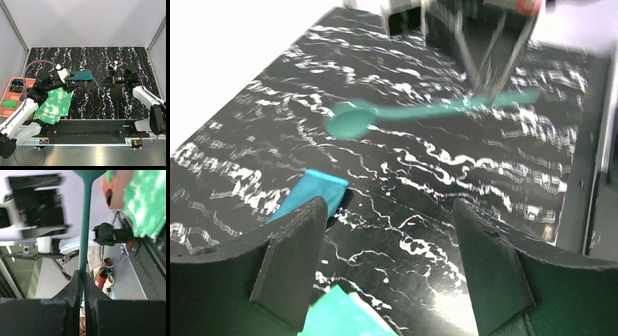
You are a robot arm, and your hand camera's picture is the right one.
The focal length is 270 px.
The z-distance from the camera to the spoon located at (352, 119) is 55 centimeters.
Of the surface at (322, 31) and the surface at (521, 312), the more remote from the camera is the surface at (322, 31).
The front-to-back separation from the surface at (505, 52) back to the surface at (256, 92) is 40 centimeters.
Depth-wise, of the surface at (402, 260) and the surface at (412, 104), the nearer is the surface at (402, 260).
